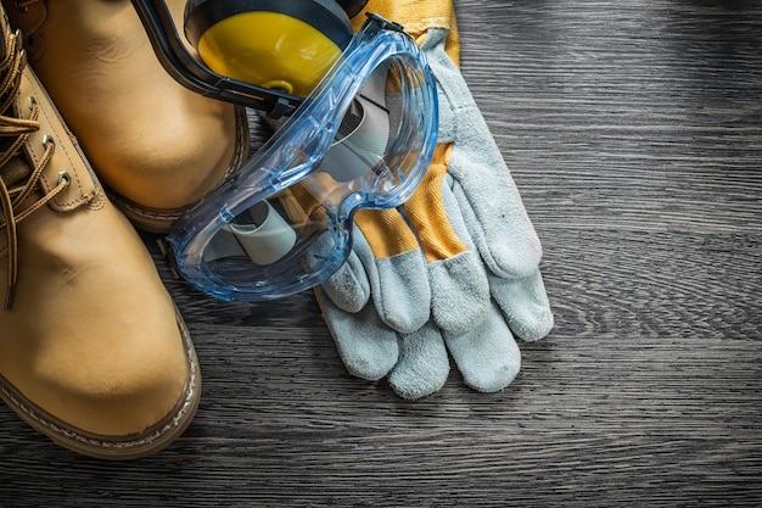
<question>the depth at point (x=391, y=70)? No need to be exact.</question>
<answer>660 millimeters</answer>
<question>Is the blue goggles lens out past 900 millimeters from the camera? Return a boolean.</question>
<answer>False</answer>
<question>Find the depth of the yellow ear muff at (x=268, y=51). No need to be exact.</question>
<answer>607 millimeters</answer>
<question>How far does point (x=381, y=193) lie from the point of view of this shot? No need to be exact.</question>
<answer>667 millimeters</answer>
